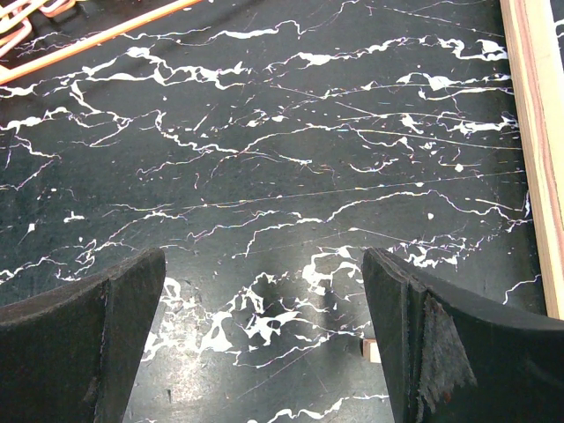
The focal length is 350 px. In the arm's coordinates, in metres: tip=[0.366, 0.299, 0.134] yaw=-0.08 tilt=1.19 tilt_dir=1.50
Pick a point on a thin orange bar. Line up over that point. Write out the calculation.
Thin orange bar: pixel (99, 40)
Spot straight below the gripper: (272, 284)
Gap right in the image ≈ -0.146 m
Gap up in the image ≈ 0.201 m
Image right, in the arm's axes = (cos(yaw), sin(yaw)) = (cos(-0.08), sin(-0.08)) = (0.997, -0.080)
Image up, in the arm's axes = (-sin(yaw), cos(yaw)) = (0.080, 0.997)
Move = gap right * image right + gap up * image up = -0.146 * (0.997, -0.080) + 0.201 * (0.080, 0.997) = (-0.129, 0.212) m
Target = tip + move = (0.366, 0.299) + (-0.129, 0.212) = (0.237, 0.511) m
Length of the move = sqrt((-0.129)^2 + 0.212^2) = 0.248 m
Lined up to begin with (within 0.02 m)? 0.248 >= 0.02, so no
